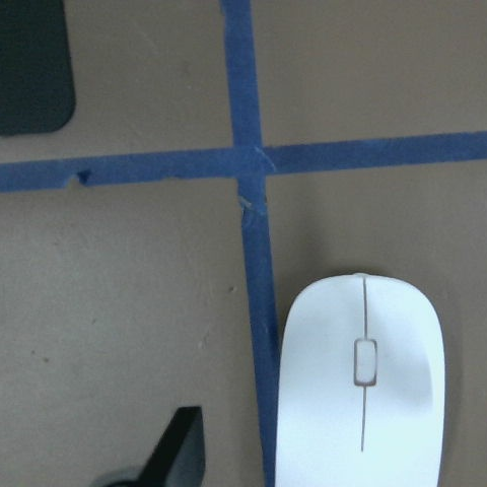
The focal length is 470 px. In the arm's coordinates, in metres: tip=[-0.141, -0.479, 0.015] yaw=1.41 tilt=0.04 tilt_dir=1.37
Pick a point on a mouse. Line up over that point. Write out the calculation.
Mouse: at (361, 401)
Going straight down, the gripper lands at: (341, 404)
Error right in the picture ≈ 0.007 m
Error up in the picture ≈ 0.001 m
Picture right, in the arm's axes = (cos(yaw), sin(yaw)) = (cos(1.41), sin(1.41)) = (0.160, 0.987)
Picture up, in the arm's axes = (-sin(yaw), cos(yaw)) = (-0.987, 0.160)
Move = error right * picture right + error up * picture up = 0.007 * (0.160, 0.987) + 0.001 * (-0.987, 0.160) = (0.000, 0.007) m
Goal = tip + move = (-0.141, -0.479) + (0.000, 0.007) = (-0.141, -0.472) m
Length of the move = sqrt(0.000^2 + 0.007^2) = 0.007 m
Already lined up (within 0.02 m)? 0.007 < 0.02, so yes
